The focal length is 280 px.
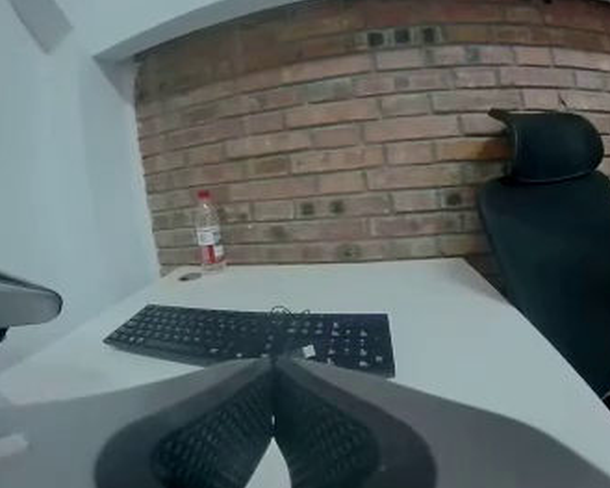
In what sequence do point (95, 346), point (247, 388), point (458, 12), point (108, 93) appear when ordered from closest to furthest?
point (247, 388) < point (95, 346) < point (458, 12) < point (108, 93)

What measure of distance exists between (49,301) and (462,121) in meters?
0.797

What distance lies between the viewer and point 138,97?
2.355ft

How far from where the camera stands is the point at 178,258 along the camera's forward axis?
823mm

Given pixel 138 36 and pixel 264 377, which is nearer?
pixel 264 377

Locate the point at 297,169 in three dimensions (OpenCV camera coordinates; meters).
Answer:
(-0.017, -0.188, 0.696)

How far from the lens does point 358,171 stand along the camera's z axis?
0.673m

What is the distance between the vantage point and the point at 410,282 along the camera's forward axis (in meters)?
0.569

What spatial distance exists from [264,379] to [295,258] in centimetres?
65.6

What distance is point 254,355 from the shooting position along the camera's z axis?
346 millimetres

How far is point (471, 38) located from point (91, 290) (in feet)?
3.871

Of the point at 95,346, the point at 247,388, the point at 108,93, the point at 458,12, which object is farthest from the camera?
the point at 108,93

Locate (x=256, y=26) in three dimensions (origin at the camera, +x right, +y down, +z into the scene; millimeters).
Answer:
(-118, -573, 615)

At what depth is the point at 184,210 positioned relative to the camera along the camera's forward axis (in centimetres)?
77.9

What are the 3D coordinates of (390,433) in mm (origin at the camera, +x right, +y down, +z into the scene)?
(22, 47, 63)

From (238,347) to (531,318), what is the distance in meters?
0.471

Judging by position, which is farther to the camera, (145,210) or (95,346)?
(145,210)

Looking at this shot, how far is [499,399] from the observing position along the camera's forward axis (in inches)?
9.89

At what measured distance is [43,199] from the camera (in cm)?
56.4

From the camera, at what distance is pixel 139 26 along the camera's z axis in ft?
1.678

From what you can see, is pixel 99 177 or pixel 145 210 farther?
pixel 145 210

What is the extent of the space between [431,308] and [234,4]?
29.89 inches

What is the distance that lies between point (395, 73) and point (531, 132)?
1.089 feet
